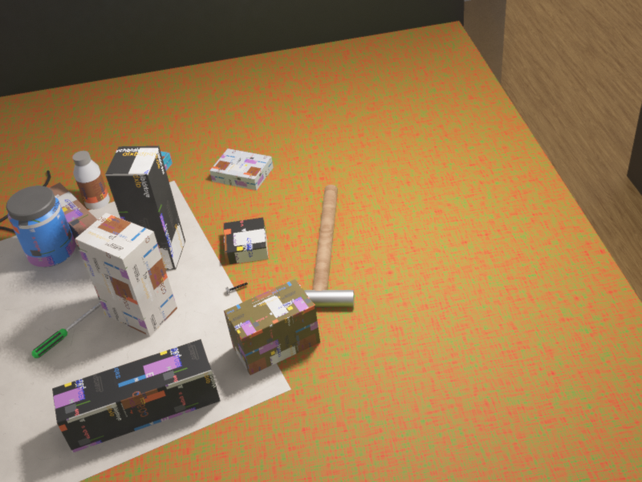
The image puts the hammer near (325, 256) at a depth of one hundred thirty-two centimetres.
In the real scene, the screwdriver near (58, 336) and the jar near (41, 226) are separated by twenty centimetres, point to point.
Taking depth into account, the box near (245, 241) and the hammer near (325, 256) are fourteen centimetres apart.
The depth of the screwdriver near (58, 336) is one hundred twenty-five centimetres.
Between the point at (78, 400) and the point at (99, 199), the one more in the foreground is the point at (78, 400).
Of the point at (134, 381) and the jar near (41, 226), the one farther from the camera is the jar near (41, 226).
